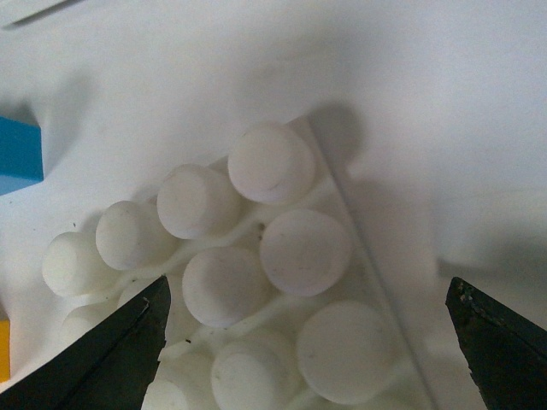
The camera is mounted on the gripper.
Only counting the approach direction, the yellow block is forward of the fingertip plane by 59 millimeters.
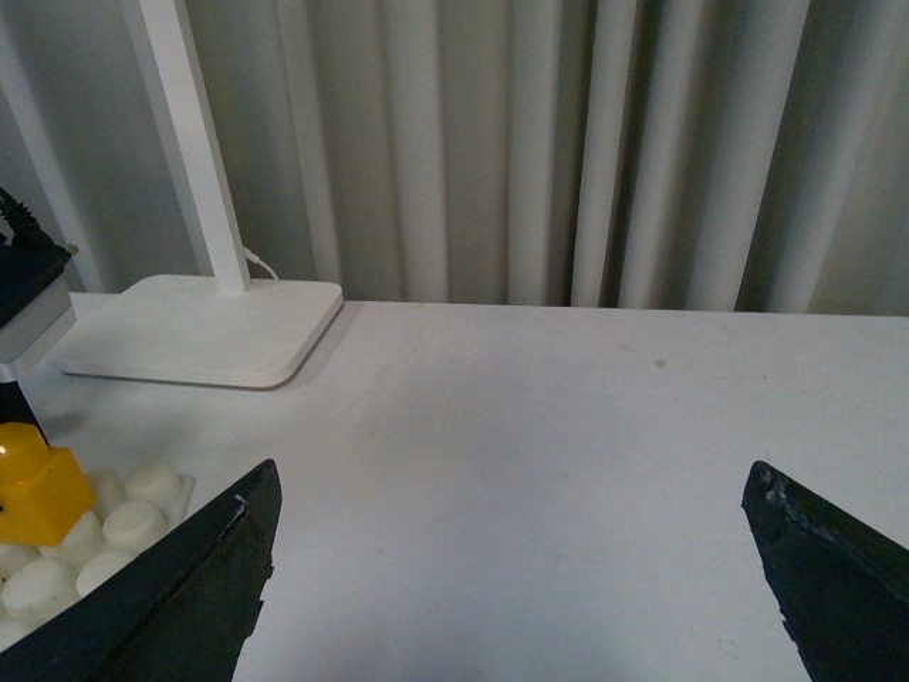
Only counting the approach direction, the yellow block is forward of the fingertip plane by 110 millimeters.
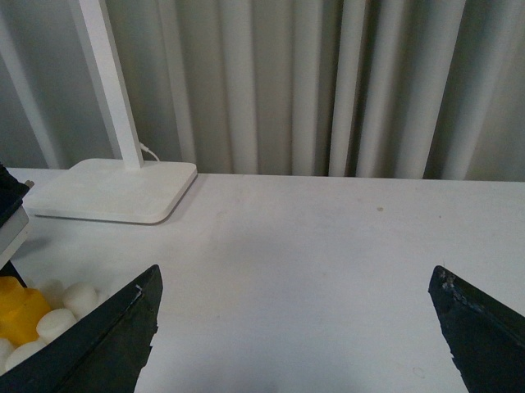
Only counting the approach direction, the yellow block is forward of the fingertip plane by 105 millimeters.
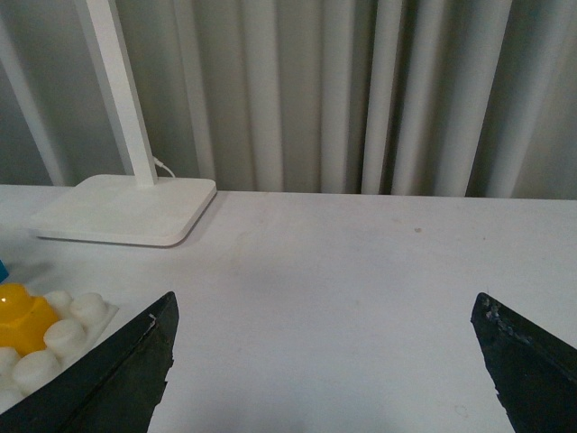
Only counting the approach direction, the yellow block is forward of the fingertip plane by 113 millimeters.
